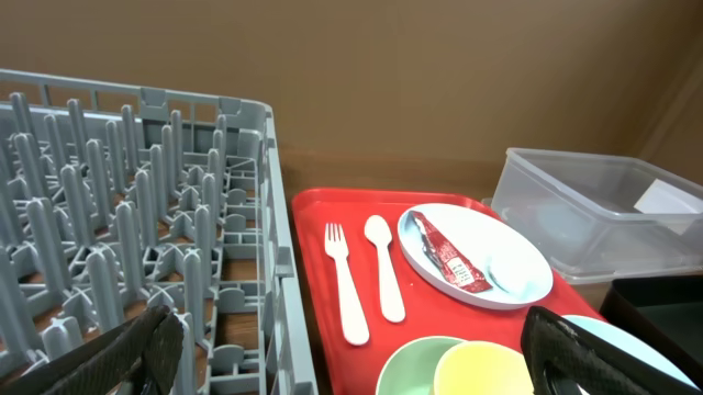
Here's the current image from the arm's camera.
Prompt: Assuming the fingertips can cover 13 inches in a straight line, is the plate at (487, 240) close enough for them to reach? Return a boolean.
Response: false

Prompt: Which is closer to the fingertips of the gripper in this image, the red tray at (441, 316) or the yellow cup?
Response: the yellow cup

